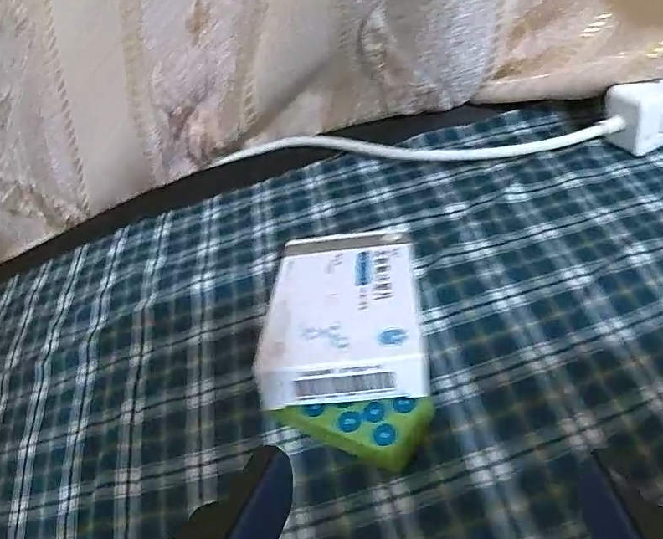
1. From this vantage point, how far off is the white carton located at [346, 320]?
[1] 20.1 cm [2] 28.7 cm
[1]
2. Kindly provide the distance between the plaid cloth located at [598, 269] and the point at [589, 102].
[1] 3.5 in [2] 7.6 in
[2]
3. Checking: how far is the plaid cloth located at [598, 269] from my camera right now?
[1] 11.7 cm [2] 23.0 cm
[2]
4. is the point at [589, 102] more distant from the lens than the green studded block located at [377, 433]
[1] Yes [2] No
[1]
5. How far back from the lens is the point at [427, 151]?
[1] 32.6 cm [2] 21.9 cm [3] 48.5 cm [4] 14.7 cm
[1]
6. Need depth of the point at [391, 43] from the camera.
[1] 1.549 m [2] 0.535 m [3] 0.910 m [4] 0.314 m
[4]
